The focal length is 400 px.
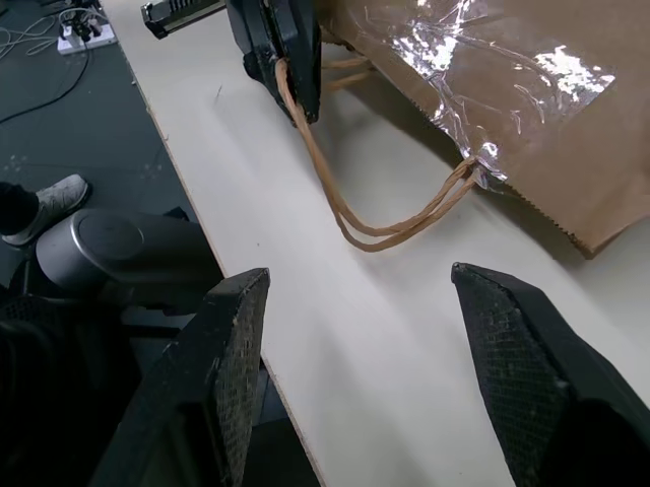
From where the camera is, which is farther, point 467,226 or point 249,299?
point 467,226

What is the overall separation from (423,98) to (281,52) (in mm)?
60

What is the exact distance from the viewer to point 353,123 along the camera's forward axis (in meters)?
0.218

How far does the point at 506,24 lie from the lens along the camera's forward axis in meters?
0.154

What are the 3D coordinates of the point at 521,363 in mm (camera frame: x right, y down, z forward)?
(35, 21, 69)

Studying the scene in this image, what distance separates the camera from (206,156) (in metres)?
0.228

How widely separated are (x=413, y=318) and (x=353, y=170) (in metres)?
0.082

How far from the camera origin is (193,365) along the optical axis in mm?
63

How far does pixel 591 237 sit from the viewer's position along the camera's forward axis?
132 mm

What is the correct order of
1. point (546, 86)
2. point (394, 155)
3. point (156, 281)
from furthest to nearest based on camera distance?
1. point (156, 281)
2. point (394, 155)
3. point (546, 86)

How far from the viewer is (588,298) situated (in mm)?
157

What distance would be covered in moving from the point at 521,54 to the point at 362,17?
0.221ft

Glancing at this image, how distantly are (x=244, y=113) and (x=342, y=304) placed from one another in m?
0.135

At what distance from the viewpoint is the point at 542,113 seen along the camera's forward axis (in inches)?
5.70

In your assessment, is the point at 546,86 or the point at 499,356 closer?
the point at 499,356

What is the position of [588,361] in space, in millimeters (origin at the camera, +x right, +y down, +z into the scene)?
(42, 19, 62)

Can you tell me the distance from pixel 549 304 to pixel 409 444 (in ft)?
0.314

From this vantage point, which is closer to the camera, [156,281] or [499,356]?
[499,356]

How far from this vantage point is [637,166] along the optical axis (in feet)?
0.430

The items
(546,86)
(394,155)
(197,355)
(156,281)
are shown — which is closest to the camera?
(197,355)

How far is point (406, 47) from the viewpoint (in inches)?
6.52

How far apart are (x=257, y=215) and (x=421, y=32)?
0.112 meters

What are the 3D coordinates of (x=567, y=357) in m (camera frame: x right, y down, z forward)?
(0.039, 0.018, 0.062)
